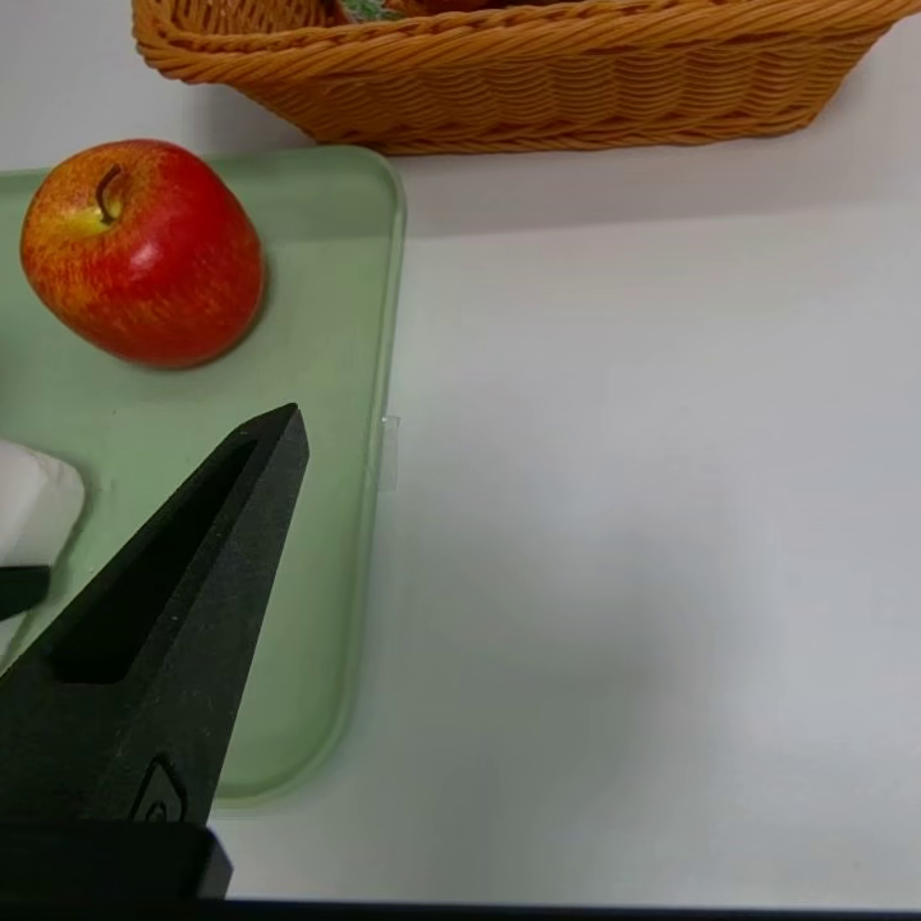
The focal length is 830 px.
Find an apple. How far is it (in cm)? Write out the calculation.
Pixel: (142, 260)
Edge pixels: (71, 329), (220, 180)
Size in pixels = √((220 - 71)² + (329 - 180)²) = 211 px
True size ≈ 7.4 cm
Distance from the camera = focal length · true size / size in pixels = 830 · 7.4 / 211 = 29.1 cm
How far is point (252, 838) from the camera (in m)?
0.261
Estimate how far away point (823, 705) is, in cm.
25.8
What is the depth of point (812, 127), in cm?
35.1
